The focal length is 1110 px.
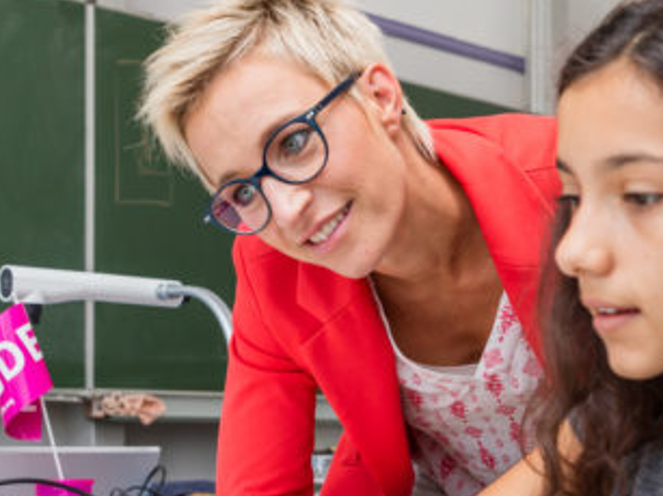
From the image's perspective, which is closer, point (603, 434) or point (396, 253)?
point (603, 434)

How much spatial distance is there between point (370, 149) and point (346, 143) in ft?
0.11

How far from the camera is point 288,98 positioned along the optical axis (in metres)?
1.33

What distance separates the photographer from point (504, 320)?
4.48 ft

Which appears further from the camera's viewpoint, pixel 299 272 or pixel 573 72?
pixel 299 272

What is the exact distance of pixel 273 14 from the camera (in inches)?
55.2

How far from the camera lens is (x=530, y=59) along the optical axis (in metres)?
3.83

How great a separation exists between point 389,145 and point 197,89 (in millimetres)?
245

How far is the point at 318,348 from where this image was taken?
1.40 metres

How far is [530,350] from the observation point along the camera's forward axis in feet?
4.46

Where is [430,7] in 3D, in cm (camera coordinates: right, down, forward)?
(33, -78, 364)

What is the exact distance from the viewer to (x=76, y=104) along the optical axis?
8.94 ft

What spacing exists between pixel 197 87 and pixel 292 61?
0.39 ft

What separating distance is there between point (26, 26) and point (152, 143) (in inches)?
15.4

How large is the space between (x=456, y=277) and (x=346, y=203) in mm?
213

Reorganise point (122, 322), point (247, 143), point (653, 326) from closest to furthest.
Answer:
point (653, 326), point (247, 143), point (122, 322)

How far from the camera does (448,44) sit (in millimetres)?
3658

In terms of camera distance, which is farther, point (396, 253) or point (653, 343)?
point (396, 253)

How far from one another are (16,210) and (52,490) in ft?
3.66

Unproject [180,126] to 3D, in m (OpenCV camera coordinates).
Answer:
(-0.19, -0.15, 1.41)

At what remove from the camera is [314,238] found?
53.2 inches

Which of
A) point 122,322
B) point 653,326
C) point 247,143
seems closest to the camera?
point 653,326

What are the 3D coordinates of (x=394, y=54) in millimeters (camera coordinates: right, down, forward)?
(203, -612, 3566)
